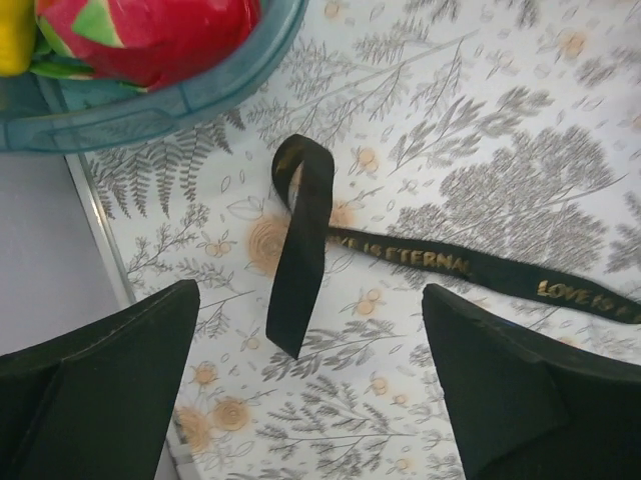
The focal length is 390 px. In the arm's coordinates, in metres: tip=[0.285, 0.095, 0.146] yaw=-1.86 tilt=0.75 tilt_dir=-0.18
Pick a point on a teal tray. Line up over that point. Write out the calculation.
Teal tray: at (150, 110)
Spot straight below the gripper: (329, 244)
Error right in the picture ≈ -0.087 m
Error up in the picture ≈ 0.077 m
Picture right, in the arm's axes = (cos(yaw), sin(yaw)) = (cos(-1.86), sin(-1.86)) = (-0.285, -0.958)
Picture up, in the arm's axes = (-sin(yaw), cos(yaw)) = (0.958, -0.285)
Move = error right · picture right + error up · picture up = -0.087 · (-0.285, -0.958) + 0.077 · (0.958, -0.285) = (0.099, 0.061) m
Goal = tip + move = (0.285, 0.095) + (0.099, 0.061) = (0.384, 0.156) m
Length of the move = √(0.099² + 0.061²) = 0.116 m
Lined up before moving (within 0.02 m)? 0.116 ≥ 0.02, so no
